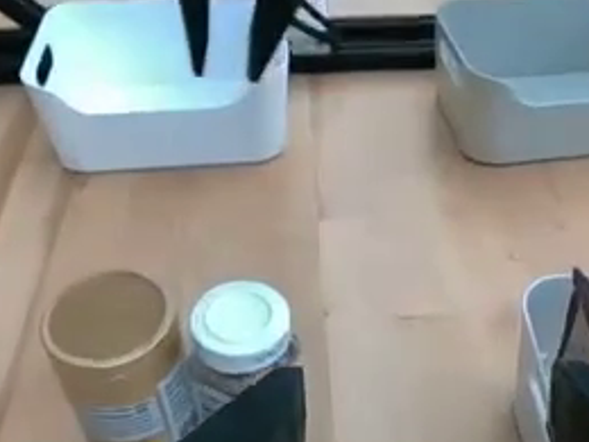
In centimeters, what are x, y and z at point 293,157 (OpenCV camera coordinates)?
(0.0, -5.1, 60.1)

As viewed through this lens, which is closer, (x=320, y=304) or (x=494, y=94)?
(x=320, y=304)

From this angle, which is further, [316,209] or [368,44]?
[368,44]

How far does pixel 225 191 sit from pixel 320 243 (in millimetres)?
95

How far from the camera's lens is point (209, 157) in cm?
58.6

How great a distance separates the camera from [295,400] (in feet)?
0.303

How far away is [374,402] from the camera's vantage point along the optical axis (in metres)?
0.415

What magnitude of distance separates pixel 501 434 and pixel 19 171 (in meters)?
0.423

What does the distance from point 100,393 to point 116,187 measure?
0.286 meters

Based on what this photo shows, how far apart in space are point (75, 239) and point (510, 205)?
0.321 m

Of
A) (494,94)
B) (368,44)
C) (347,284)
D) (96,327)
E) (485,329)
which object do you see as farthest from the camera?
(368,44)

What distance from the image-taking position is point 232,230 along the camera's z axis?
1.758 ft

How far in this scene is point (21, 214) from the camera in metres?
0.561

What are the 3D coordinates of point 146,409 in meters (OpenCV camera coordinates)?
(-0.067, 0.085, 0.332)

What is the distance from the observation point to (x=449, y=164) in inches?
23.12

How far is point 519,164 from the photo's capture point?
22.95 inches

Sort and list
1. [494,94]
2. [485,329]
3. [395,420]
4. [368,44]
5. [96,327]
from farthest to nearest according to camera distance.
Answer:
[368,44] > [494,94] > [485,329] > [395,420] > [96,327]

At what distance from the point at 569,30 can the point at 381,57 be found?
172 mm

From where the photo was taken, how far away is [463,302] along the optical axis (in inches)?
18.59

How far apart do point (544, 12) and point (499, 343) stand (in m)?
0.339

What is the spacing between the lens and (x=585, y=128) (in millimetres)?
559

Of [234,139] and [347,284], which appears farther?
[234,139]

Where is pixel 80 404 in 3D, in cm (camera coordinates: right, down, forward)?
(-9.5, 8.2, 32.9)
